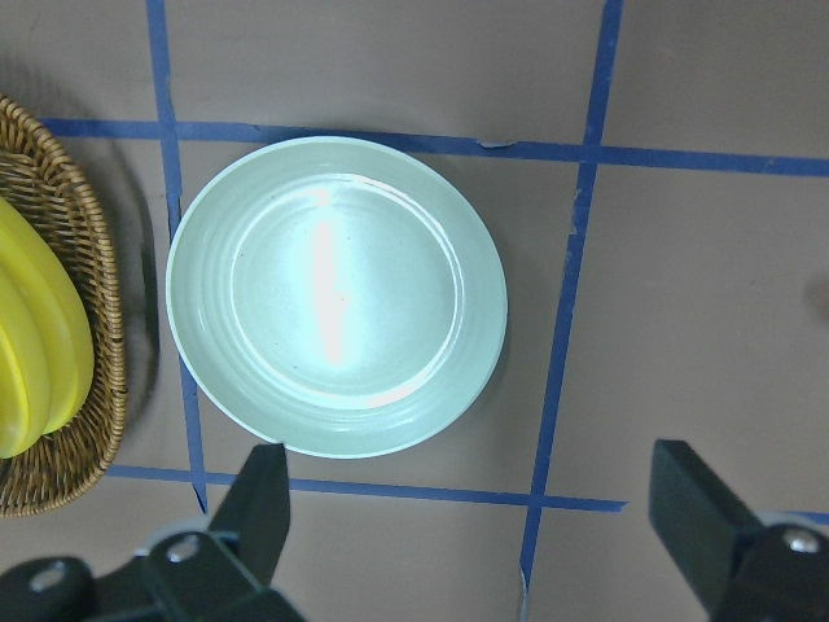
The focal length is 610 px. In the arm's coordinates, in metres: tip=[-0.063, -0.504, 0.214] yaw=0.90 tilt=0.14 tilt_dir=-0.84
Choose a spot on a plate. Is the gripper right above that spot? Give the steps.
Plate: at (338, 288)
Where the gripper would land: (459, 259)
Gap right in the picture ≈ -0.073 m
Gap up in the picture ≈ -0.019 m
Picture right, in the arm's axes = (cos(yaw), sin(yaw)) = (cos(0.90), sin(0.90)) = (0.622, 0.783)
Picture up, in the arm's axes = (-sin(yaw), cos(yaw)) = (-0.783, 0.622)
Move = gap right × picture right + gap up × picture up = -0.073 × (0.622, 0.783) + (-0.019) × (-0.783, 0.622) = (-0.031, -0.069) m
Goal = tip + move = (-0.063, -0.504) + (-0.031, -0.069) = (-0.094, -0.573) m
Distance to move = √((-0.031)² + (-0.069)²) = 0.076 m
Lined up (within 0.02 m)? 0.076 ≥ 0.02, so no
